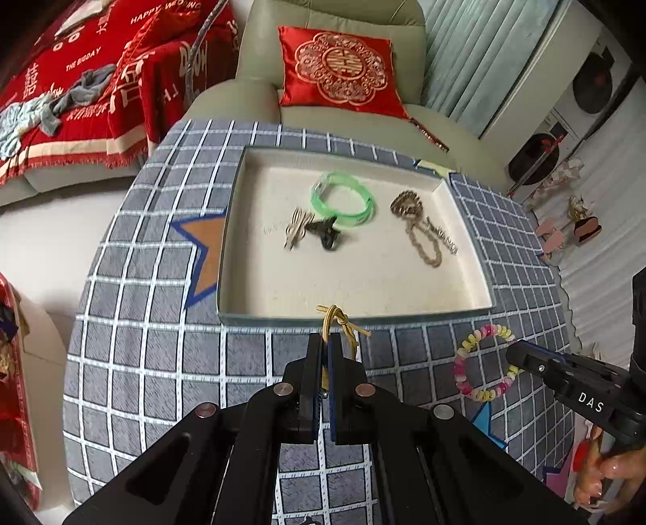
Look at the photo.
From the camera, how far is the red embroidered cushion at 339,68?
About 22.4 in

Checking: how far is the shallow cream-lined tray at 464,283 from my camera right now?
About 11.3 in

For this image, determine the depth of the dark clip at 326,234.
About 9.7 in

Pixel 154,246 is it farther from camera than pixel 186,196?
No

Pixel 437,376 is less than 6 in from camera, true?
No

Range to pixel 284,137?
About 13.3 in

